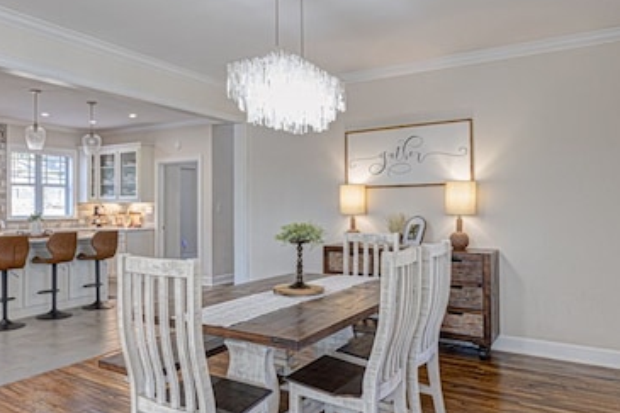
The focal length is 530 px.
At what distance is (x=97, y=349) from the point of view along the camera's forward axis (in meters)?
4.42

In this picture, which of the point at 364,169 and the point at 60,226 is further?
the point at 60,226

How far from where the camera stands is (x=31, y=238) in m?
5.31

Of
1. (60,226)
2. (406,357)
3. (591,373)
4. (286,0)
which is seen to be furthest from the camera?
(60,226)

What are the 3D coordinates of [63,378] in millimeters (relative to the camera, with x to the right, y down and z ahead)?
(-1819, 1268, 3668)

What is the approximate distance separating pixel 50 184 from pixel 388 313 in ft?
25.0

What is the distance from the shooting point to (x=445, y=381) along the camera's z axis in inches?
154

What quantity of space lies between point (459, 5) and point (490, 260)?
200 centimetres

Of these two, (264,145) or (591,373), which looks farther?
(264,145)

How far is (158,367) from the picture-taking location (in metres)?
2.05

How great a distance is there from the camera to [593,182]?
449 centimetres

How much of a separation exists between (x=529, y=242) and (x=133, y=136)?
646 centimetres

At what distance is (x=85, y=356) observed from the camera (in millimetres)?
4211

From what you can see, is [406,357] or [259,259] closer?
[406,357]

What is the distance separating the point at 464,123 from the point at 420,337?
2653 mm

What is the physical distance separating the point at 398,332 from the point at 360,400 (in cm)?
34

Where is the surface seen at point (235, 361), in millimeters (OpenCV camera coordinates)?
(-391, 789, 2662)

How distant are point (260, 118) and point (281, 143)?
2.54 metres

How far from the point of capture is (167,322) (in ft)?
6.54

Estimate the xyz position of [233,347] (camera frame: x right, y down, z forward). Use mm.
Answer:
(-398, 717, 2648)

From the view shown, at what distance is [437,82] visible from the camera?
5060mm

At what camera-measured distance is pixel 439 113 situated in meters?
5.05

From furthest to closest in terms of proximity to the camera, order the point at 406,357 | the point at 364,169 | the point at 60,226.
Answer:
the point at 60,226 > the point at 364,169 > the point at 406,357
